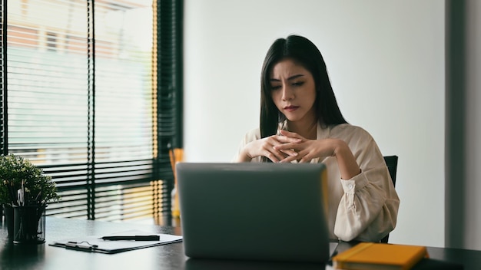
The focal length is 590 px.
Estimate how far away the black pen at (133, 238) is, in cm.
192.9
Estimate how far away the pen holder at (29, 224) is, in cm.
197.2
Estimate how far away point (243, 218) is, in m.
1.526
